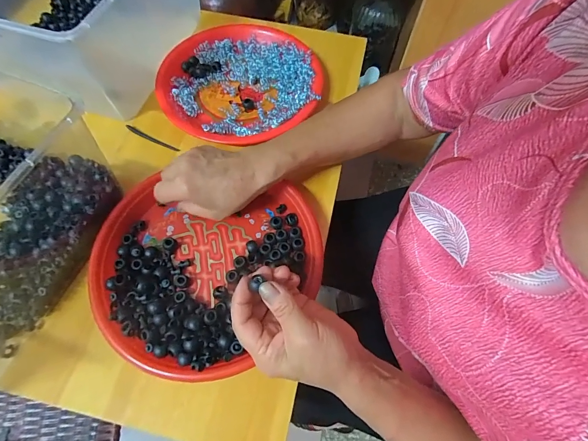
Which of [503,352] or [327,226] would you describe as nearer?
[503,352]

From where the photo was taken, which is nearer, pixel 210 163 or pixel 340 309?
pixel 210 163

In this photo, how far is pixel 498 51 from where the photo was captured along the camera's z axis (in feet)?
0.749

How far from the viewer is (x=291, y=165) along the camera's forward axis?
1.092ft

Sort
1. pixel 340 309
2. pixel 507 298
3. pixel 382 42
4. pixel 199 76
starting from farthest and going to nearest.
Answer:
1. pixel 382 42
2. pixel 340 309
3. pixel 199 76
4. pixel 507 298

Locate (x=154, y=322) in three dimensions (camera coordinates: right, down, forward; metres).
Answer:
(-0.137, 0.100, 0.309)

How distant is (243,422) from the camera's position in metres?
0.288

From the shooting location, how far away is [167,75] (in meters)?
0.459

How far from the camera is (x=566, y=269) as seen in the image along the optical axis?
0.511ft

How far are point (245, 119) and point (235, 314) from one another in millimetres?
286

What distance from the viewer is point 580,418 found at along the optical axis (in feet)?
0.502

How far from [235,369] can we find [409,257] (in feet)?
0.609

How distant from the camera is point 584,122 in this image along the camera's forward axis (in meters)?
0.162

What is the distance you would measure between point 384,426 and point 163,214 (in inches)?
12.34

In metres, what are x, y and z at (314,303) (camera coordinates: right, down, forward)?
(0.019, 0.078, 0.297)

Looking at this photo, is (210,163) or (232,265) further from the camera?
(232,265)

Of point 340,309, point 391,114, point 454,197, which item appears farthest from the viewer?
point 340,309

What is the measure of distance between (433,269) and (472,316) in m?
0.043

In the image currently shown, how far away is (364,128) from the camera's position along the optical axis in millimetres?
345

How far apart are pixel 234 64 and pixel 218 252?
302mm

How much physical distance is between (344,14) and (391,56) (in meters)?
0.346

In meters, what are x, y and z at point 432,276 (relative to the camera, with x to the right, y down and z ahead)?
(0.105, 0.043, 0.239)

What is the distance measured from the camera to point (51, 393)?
0.982 ft
